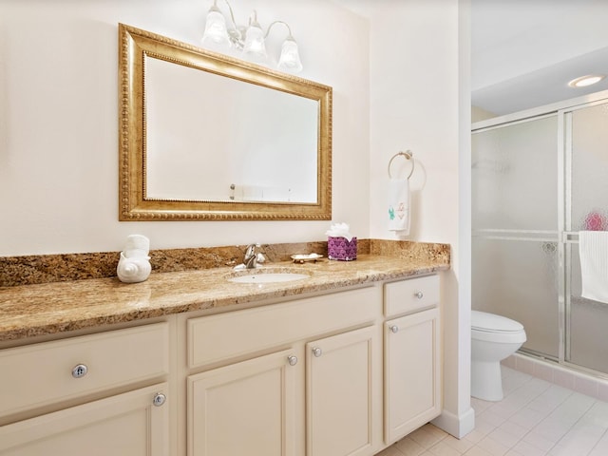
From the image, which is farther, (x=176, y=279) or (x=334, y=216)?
(x=334, y=216)

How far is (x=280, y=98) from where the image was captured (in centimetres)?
172

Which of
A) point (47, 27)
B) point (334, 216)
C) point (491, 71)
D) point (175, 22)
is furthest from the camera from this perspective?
point (491, 71)

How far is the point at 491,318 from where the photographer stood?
80.8 inches

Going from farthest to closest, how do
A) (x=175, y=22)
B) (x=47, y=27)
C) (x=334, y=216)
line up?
(x=334, y=216) → (x=175, y=22) → (x=47, y=27)

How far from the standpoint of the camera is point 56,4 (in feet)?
3.83

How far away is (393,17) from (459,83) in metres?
0.71

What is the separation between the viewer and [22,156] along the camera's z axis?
1.10 meters

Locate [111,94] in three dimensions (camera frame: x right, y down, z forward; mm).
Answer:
(-787, -546, 1257)

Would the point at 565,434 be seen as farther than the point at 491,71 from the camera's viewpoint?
No

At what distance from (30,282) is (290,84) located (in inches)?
59.0

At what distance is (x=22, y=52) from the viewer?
1.11 meters

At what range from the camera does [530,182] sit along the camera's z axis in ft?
7.75

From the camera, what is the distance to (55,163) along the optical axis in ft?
3.79

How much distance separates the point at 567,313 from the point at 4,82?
3.29 m

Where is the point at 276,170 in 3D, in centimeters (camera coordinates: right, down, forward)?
(-15, -32, 171)

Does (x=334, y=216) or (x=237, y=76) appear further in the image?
(x=334, y=216)

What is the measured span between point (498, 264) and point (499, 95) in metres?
1.47

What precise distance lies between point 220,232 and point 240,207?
0.54 feet

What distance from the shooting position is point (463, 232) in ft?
5.20

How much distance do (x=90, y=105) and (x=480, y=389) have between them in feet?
8.34

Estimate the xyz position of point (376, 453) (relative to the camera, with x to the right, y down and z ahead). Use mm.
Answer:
(330, 1026, 1397)

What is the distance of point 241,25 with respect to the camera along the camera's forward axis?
1.58 m
